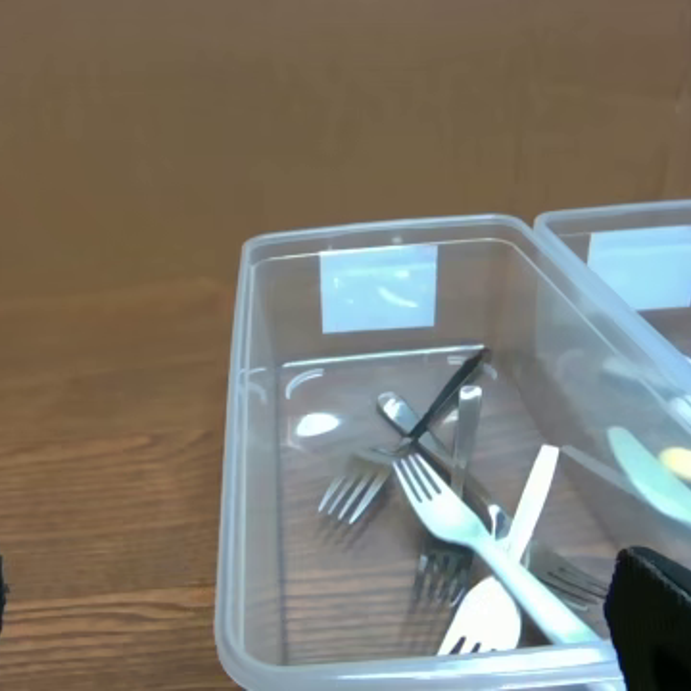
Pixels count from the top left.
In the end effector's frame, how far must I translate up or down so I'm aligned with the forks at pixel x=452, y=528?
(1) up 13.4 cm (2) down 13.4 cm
2

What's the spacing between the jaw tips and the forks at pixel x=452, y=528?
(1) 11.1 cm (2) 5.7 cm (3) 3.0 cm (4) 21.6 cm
4

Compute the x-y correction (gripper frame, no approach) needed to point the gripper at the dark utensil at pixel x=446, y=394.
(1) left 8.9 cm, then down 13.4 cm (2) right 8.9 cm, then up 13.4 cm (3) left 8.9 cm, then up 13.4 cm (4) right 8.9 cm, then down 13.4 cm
4

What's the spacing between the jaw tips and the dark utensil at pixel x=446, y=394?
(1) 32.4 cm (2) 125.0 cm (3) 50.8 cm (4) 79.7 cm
1

